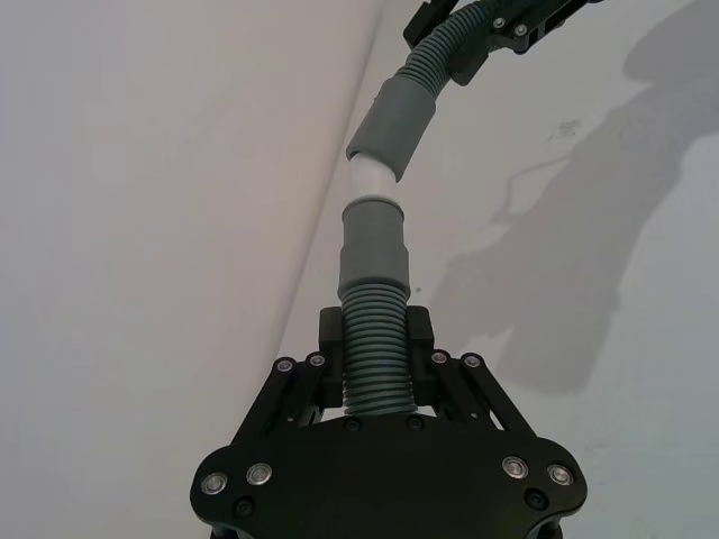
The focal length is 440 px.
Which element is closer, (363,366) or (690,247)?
(363,366)

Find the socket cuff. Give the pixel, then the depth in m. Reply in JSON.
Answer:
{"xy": [394, 125], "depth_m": 0.174}

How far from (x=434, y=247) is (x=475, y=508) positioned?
287 mm

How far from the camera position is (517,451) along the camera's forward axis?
0.097 meters

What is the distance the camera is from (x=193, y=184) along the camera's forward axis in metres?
0.398

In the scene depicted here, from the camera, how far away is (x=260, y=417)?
0.112m

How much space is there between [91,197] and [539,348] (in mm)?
334

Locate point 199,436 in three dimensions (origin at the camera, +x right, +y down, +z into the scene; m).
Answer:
(-0.137, 0.142, 0.379)

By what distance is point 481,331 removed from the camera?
0.293 metres

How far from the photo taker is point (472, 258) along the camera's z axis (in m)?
0.334

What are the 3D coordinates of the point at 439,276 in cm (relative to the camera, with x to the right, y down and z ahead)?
(6.3, 0.4, 34.0)

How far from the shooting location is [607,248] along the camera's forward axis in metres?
0.280

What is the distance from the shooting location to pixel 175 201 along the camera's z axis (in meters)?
0.382

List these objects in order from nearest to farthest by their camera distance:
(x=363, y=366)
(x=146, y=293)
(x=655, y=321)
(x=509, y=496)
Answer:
(x=509, y=496)
(x=363, y=366)
(x=655, y=321)
(x=146, y=293)

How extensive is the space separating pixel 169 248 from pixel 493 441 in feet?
1.098

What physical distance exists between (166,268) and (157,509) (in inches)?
7.60

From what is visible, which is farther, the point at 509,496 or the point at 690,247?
the point at 690,247

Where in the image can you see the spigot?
(371,177)

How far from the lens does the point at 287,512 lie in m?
0.083
